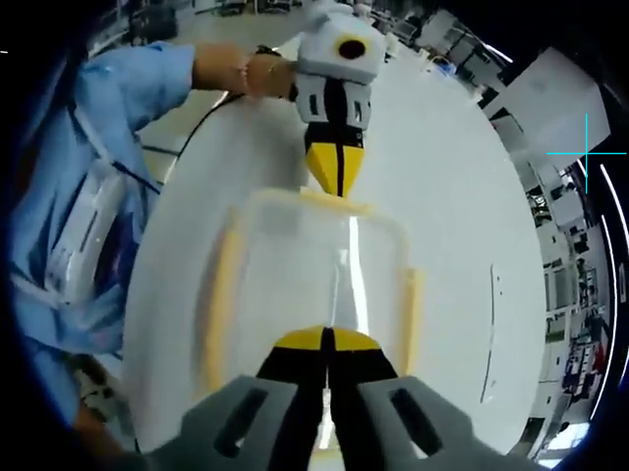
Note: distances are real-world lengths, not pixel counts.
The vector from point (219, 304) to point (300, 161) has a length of 203 mm.
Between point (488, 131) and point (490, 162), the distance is 432 mm.
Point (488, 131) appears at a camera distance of 725 mm.
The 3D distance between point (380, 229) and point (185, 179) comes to 254 mm.
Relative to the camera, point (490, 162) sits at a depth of 534 mm.
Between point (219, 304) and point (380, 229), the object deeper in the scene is point (380, 229).
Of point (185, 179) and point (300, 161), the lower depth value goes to point (185, 179).
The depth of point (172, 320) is 151 mm.
